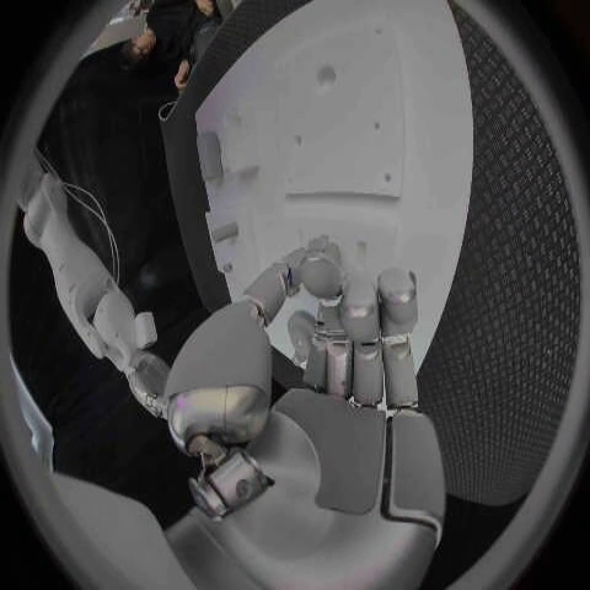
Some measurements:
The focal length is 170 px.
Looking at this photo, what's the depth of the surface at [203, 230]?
About 300 mm
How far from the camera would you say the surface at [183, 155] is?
About 255 mm
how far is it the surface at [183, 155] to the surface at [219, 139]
About 165 mm
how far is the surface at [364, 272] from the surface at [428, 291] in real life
About 55 mm
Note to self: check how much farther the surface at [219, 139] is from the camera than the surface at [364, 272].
About 41 mm
